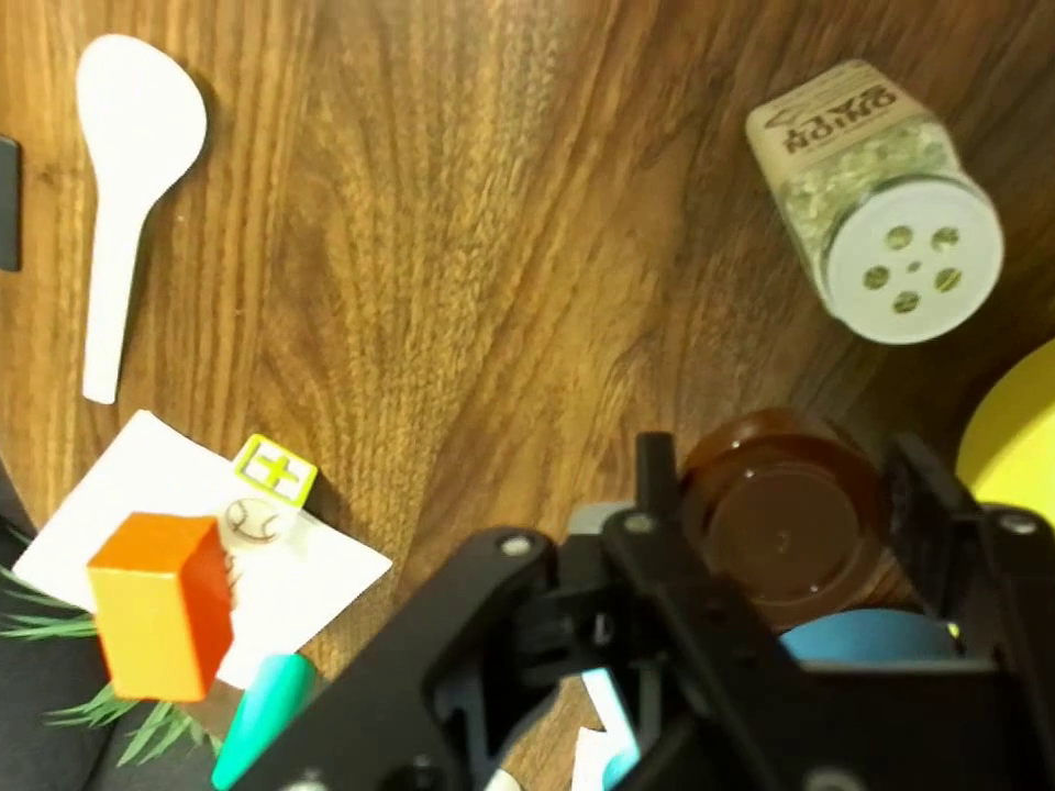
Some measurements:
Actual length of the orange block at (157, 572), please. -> 6.6 cm
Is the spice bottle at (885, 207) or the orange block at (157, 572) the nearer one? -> The spice bottle
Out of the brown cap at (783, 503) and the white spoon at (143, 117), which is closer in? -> The brown cap
